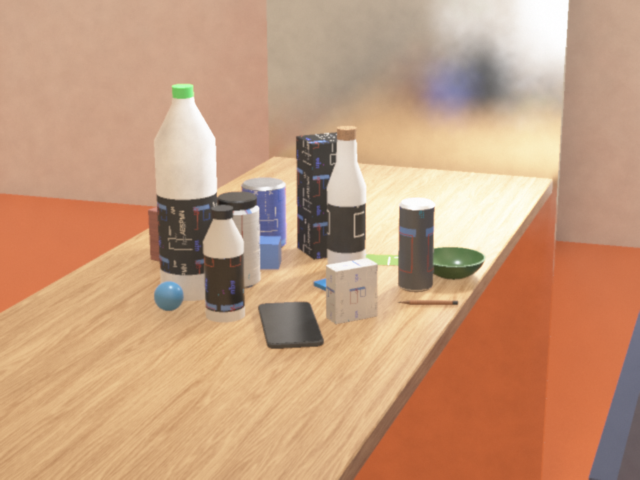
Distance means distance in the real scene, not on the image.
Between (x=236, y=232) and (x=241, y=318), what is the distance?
125mm

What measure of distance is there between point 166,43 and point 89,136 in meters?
0.62

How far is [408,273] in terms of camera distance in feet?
5.77

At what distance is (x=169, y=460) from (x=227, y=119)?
417.2 cm

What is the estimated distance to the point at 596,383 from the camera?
11.925ft

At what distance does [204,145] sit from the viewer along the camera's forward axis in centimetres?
168.2

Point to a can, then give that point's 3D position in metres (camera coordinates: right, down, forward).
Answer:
(416, 244), at (0.142, 0.007, 1.743)

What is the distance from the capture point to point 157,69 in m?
5.39

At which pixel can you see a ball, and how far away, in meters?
[168,296], 1.674 meters

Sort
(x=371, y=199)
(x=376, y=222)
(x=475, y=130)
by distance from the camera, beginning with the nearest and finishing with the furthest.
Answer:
(x=376, y=222), (x=371, y=199), (x=475, y=130)

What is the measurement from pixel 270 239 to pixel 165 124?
0.968 ft

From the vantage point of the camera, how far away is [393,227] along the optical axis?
2.09 metres

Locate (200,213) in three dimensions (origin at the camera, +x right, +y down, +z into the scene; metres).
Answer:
(-0.173, -0.038, 1.704)

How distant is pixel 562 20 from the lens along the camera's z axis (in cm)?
232.3

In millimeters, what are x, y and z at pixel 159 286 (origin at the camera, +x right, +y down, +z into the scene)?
(-229, 66, 1685)

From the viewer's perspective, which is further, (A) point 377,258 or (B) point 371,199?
(B) point 371,199

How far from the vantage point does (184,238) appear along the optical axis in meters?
1.71

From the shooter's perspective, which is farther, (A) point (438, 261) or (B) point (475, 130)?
(B) point (475, 130)

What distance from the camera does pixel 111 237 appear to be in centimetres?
512.2
